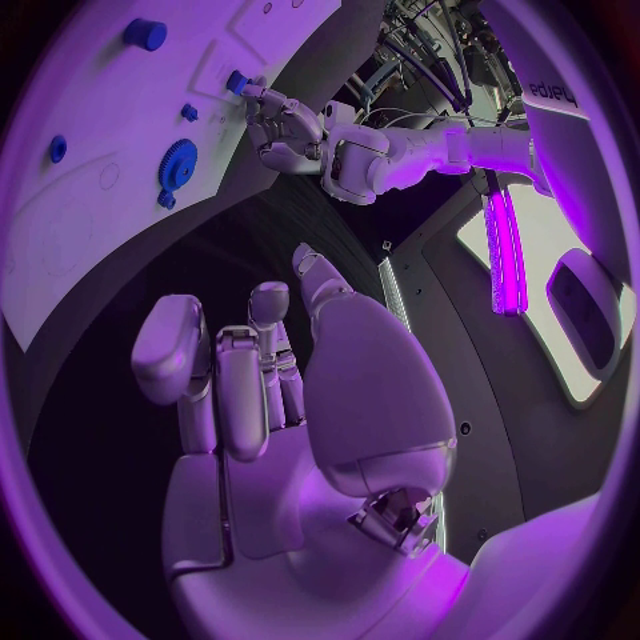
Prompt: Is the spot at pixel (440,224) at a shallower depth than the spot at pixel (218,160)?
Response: Nope

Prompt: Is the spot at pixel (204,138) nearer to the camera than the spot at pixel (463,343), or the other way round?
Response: It's the spot at pixel (204,138).

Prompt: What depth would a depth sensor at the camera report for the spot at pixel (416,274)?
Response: 219 cm.

